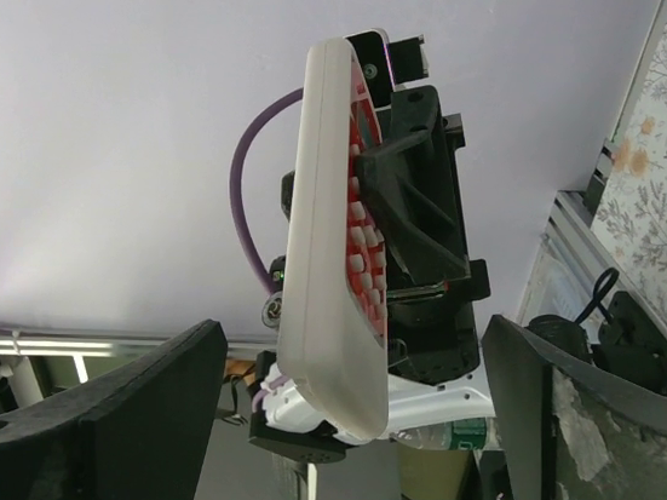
[request] Distance of the surface at x=501, y=487 from camera < 40 cm?
[reply] no
[request] How far is the surface at x=139, y=287 from me, looking through this camera? Roughly is fine.
[reply] 82 cm
[request] How far does the camera sit from the surface at x=220, y=0? Roughly is fine.
[reply] 59 cm
[request] In terms of distance to the camera, which is greater: the surface at x=291, y=400 or the surface at x=367, y=489?
[reply] the surface at x=367, y=489
[request] Roughly how far is the surface at x=220, y=0 from the surface at x=138, y=296 in the actual scene? Roughly is fine.
[reply] 46 cm
